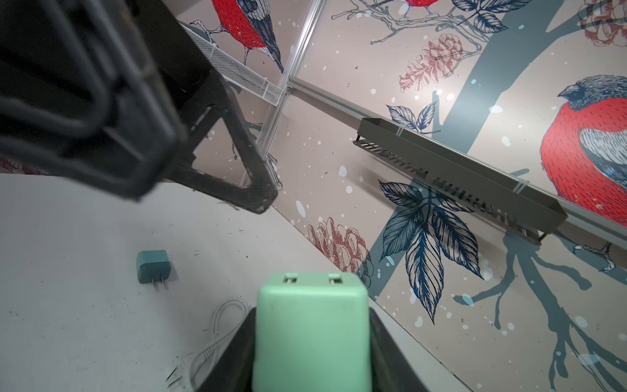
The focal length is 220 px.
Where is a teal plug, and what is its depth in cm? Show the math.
Pixel: (153, 262)
Opposite edges: (152, 250), (154, 281)
Span in pixels = √((154 − 152)² + (281 − 250)²) = 31 px
Real span ≈ 4.8 cm
Distance from the camera = focal length × real span / span in pixels = 220 × 4.8 / 31 = 34.1 cm
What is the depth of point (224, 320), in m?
0.358
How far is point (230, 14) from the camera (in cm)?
60.9
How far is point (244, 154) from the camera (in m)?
0.119
